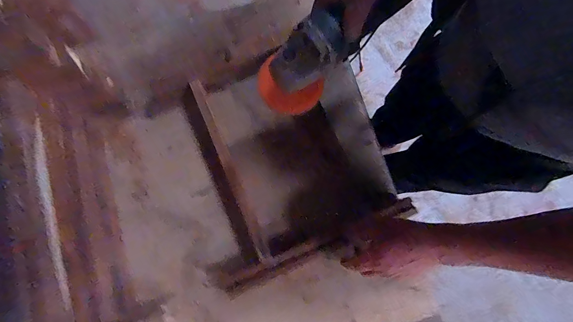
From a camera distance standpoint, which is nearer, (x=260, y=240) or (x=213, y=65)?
(x=260, y=240)

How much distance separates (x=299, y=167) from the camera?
1.769ft

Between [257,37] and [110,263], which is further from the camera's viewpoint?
[257,37]

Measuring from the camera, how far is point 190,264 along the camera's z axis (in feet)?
1.602

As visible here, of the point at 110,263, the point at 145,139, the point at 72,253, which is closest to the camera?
the point at 72,253

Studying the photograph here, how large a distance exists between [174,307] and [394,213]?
1.234 ft

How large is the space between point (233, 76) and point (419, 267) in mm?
438

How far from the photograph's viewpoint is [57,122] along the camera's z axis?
43.6 cm

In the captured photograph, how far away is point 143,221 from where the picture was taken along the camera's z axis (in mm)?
504

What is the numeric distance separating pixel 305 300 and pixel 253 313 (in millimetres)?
87

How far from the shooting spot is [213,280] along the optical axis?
46.3 cm

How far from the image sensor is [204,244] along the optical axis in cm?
49.6

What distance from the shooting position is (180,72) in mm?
541

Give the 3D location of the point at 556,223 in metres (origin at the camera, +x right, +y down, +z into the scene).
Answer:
(0.297, 0.069, 0.328)

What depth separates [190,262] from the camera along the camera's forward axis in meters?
0.489

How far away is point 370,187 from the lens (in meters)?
0.510

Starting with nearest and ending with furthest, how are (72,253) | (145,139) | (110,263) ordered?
(72,253) → (110,263) → (145,139)

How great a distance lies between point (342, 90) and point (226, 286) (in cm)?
38.3

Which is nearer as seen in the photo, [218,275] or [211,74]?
[218,275]

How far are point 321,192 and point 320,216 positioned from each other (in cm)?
4.4

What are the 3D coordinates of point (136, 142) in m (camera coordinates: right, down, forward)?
(-0.266, -0.033, 0.531)

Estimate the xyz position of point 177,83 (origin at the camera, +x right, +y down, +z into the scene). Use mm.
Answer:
(-198, -140, 540)

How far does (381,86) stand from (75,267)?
1.189 m
